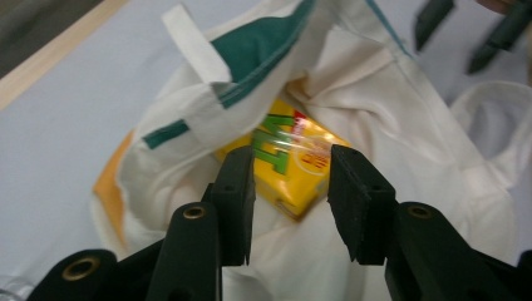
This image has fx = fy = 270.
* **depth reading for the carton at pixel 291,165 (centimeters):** 19.3
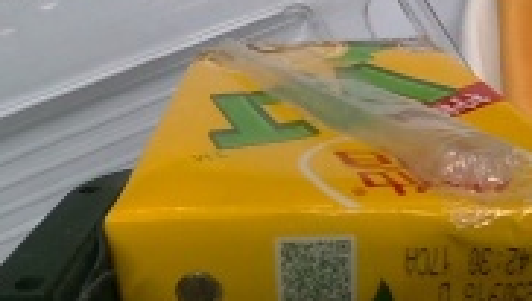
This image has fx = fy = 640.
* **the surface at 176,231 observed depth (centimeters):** 7.7
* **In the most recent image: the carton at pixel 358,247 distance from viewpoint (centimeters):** 7.6
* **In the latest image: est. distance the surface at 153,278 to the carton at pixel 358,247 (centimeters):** 2.6
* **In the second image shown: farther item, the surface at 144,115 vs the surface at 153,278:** surface at 144,115
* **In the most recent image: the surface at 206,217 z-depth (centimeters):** 7.6
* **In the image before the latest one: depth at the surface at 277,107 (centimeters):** 22.1
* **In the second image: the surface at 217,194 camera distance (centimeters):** 8.0
